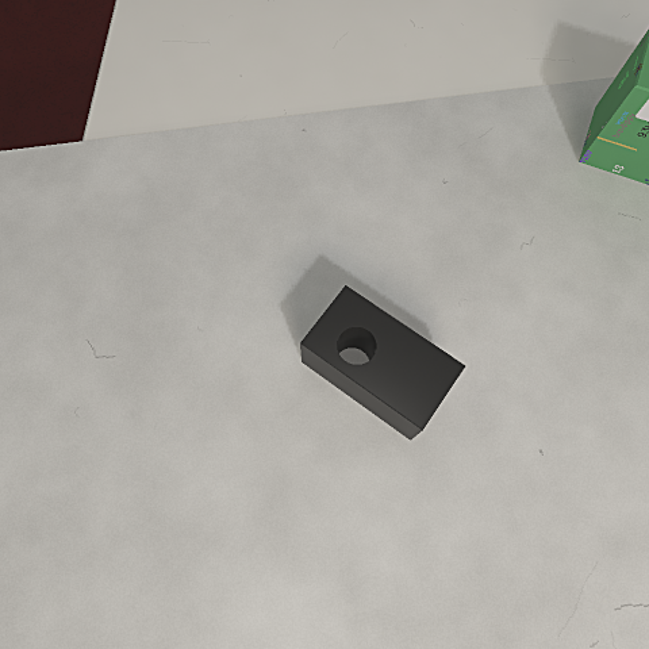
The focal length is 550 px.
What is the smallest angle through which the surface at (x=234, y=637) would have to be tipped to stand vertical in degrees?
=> 90 deg
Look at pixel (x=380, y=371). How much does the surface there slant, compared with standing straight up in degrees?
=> 90 deg
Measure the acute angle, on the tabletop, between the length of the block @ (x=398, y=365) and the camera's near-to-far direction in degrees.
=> 56 deg
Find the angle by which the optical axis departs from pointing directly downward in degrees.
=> 19 deg
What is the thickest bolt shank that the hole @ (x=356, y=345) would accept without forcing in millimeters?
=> 17 mm
